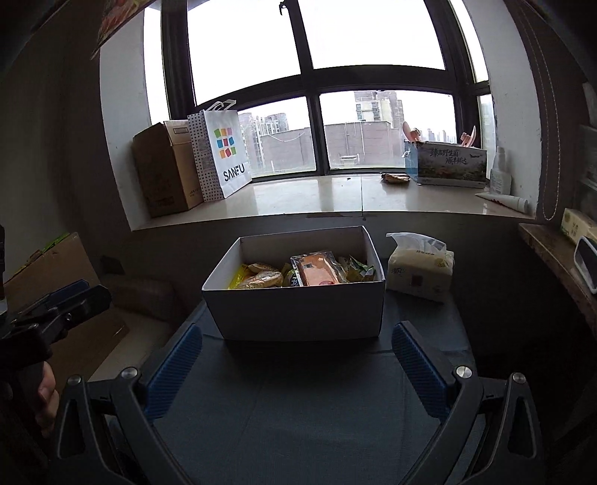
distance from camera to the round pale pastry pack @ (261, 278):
41.4 centimeters
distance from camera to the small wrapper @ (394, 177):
72.3 centimeters
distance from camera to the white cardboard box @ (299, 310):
34.7 centimeters
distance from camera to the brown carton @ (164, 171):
78.2 centimeters
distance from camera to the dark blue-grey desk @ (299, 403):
28.0 centimeters
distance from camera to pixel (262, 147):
108.7 centimeters
